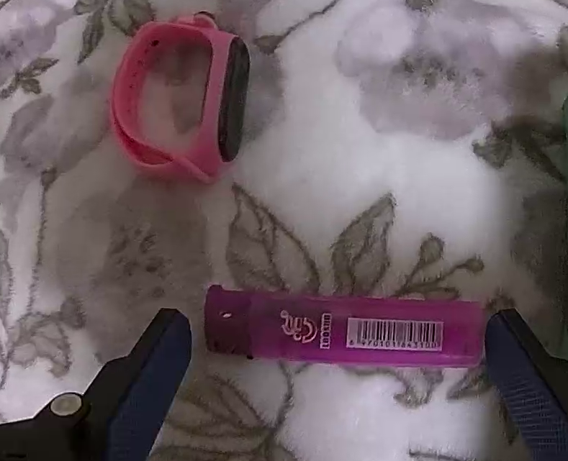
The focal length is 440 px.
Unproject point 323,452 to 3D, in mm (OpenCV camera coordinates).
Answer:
(10, 68, 124)

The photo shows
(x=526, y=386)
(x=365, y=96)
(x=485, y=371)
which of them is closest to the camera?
(x=526, y=386)

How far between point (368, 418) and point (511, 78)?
0.121 metres

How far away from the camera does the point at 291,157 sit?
0.469ft

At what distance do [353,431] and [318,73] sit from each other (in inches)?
4.65

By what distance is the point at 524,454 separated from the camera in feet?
0.361

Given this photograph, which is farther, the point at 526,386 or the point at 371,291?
the point at 371,291

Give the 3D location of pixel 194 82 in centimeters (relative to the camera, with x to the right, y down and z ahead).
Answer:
(-3.4, -5.5, 15.7)

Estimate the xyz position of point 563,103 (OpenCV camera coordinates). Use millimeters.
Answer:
(96, -43, 126)

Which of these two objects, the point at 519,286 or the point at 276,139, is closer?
the point at 519,286

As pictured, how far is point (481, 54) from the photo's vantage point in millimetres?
133

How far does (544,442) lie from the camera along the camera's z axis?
72 mm

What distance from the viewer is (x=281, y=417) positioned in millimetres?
128

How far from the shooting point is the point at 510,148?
5.03 inches

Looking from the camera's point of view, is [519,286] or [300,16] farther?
[300,16]

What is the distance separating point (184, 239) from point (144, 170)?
0.031 m

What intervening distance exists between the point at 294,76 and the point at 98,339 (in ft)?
0.382

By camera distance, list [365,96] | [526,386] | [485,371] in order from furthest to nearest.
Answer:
1. [365,96]
2. [485,371]
3. [526,386]

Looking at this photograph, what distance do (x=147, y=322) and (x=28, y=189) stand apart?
0.081 metres

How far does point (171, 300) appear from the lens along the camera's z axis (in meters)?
0.142

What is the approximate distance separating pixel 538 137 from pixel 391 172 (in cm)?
5.2

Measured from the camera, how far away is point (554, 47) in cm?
12.6

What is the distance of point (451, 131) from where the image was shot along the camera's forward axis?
133 millimetres
